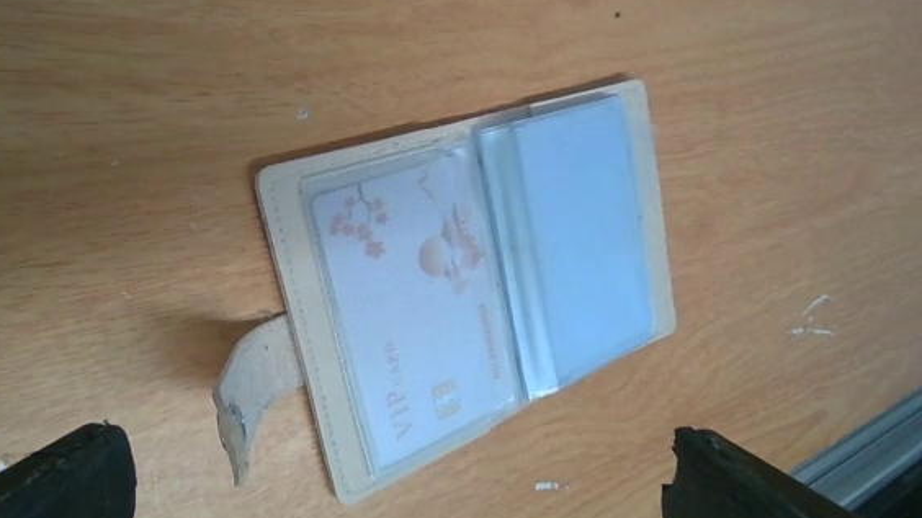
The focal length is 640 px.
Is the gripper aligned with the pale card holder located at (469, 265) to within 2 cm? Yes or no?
no
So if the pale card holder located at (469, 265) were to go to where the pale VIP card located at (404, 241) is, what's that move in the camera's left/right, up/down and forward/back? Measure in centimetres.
left 2.1 cm, up 0.8 cm, back 1.3 cm
